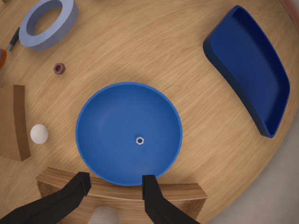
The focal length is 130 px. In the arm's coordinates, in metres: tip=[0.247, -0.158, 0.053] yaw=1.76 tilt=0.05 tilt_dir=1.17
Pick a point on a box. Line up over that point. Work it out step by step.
Box: at (6, 122)
Where the gripper would land: (122, 146)
Gap right in the image: about -0.201 m
Gap up in the image: about 0.039 m
Image right, in the arm's axes = (cos(yaw), sin(yaw)) = (cos(1.76), sin(1.76)) = (-0.188, 0.982)
Image up, in the arm's axes = (-sin(yaw), cos(yaw)) = (-0.982, -0.188)
Move = gap right * image right + gap up * image up = -0.201 * (-0.188, 0.982) + 0.039 * (-0.982, -0.188) = (-0.001, -0.205) m
New position = tip + move = (0.247, -0.158) + (-0.001, -0.205) = (0.246, -0.363) m
Distance to move = sqrt((-0.001)^2 + (-0.205)^2) = 0.205 m
Lined up to begin with (within 0.02 m)? 0.205 >= 0.02, so no
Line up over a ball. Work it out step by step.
Ball: at (39, 134)
Where the gripper would land: (122, 146)
Gap right in the image: about -0.120 m
Gap up in the image: about 0.022 m
Image right, in the arm's axes = (cos(yaw), sin(yaw)) = (cos(1.76), sin(1.76)) = (-0.188, 0.982)
Image up, in the arm's axes = (-sin(yaw), cos(yaw)) = (-0.982, -0.188)
Move = gap right * image right + gap up * image up = -0.120 * (-0.188, 0.982) + 0.022 * (-0.982, -0.188) = (0.001, -0.122) m
New position = tip + move = (0.247, -0.158) + (0.001, -0.122) = (0.248, -0.280) m
Distance to move = sqrt(0.001^2 + (-0.122)^2) = 0.122 m
Lined up to begin with (within 0.02 m)? 0.122 >= 0.02, so no
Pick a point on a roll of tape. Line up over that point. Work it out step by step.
Roll of tape: at (55, 30)
Where the gripper would land: (122, 146)
Gap right in the image: about -0.102 m
Gap up in the image: about 0.174 m
Image right, in the arm's axes = (cos(yaw), sin(yaw)) = (cos(1.76), sin(1.76)) = (-0.188, 0.982)
Image up, in the arm's axes = (-sin(yaw), cos(yaw)) = (-0.982, -0.188)
Move = gap right * image right + gap up * image up = -0.102 * (-0.188, 0.982) + 0.174 * (-0.982, -0.188) = (-0.152, -0.133) m
New position = tip + move = (0.247, -0.158) + (-0.152, -0.133) = (0.095, -0.291) m
Distance to move = sqrt((-0.152)^2 + (-0.133)^2) = 0.202 m
Lined up to begin with (within 0.02 m)? 0.202 >= 0.02, so no
